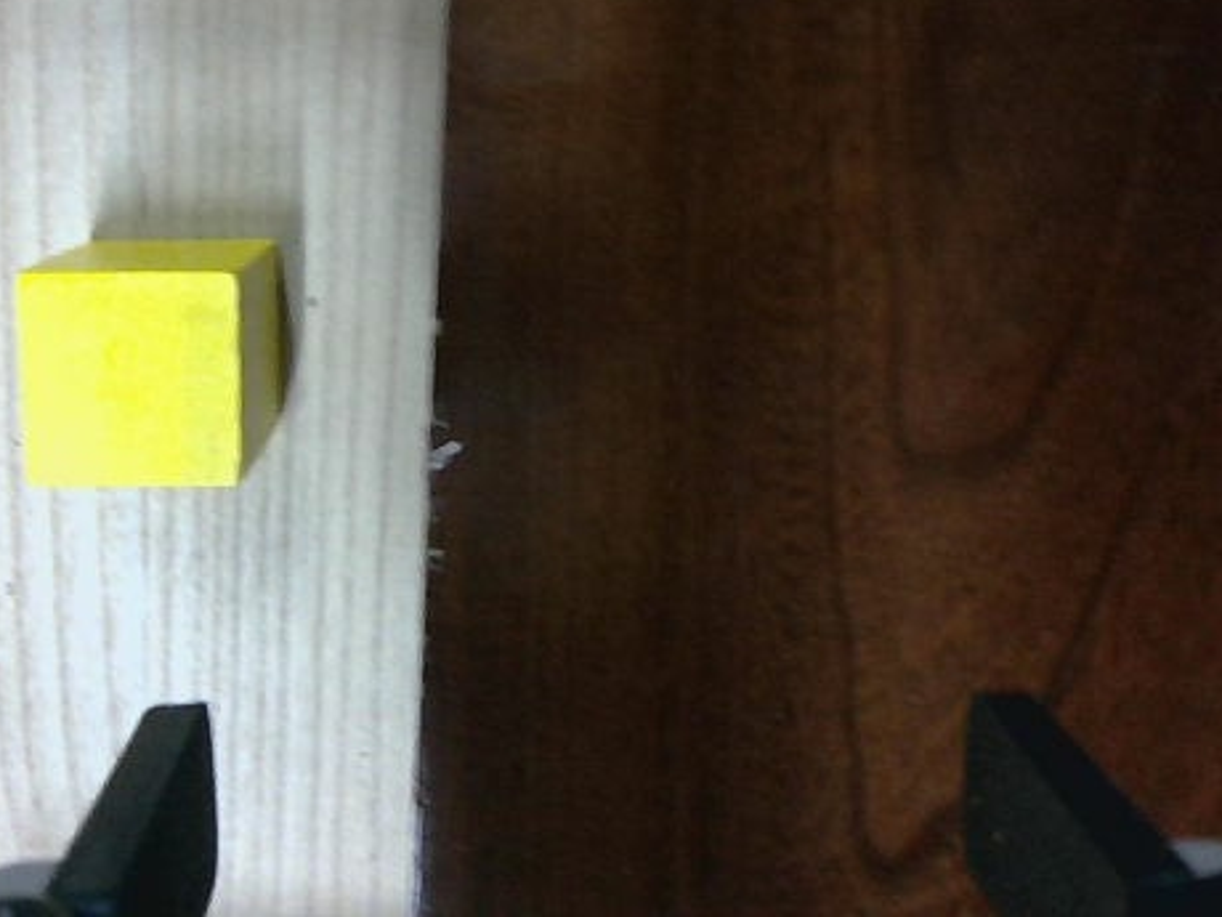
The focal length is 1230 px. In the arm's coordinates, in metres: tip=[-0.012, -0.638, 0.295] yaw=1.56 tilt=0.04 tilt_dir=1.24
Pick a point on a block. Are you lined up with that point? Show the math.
Block: at (150, 338)
Going straight down, the gripper lands at: (538, 528)
Error right in the image ≈ -0.083 m
Error up in the image ≈ 0.032 m
Image right, in the arm's axes = (cos(yaw), sin(yaw)) = (cos(1.56), sin(1.56)) = (0.011, 1.000)
Image up, in the arm's axes = (-sin(yaw), cos(yaw)) = (-1.000, 0.011)
Move = error right * image right + error up * image up = -0.083 * (0.011, 1.000) + 0.032 * (-1.000, 0.011) = (-0.033, -0.083) m
Target = tip + move = (-0.012, -0.638) + (-0.033, -0.083) = (-0.045, -0.721) m
Length of the move = sqrt((-0.033)^2 + (-0.083)^2) = 0.089 m
Lined up (within 0.02 m)? 0.089 >= 0.02, so no
